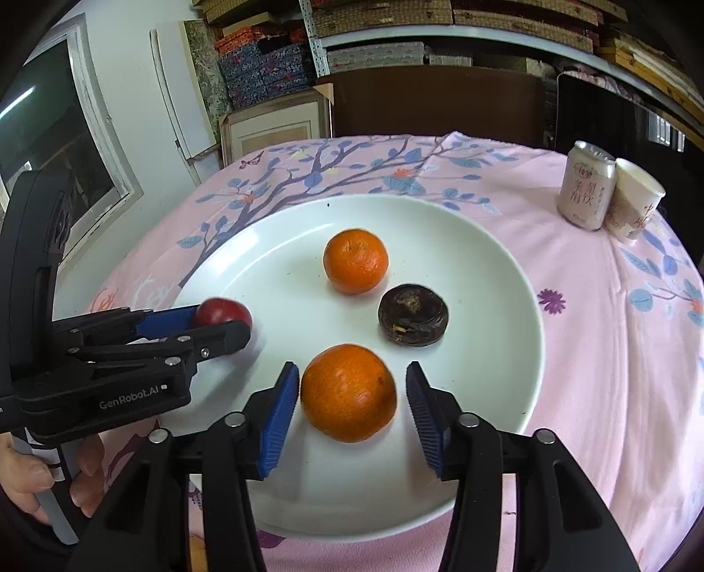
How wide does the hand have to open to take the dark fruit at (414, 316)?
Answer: 4.1 cm
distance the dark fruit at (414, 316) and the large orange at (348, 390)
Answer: 6.3 cm
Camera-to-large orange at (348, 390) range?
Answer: 10.4 cm
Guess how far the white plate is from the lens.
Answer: 11.2 cm
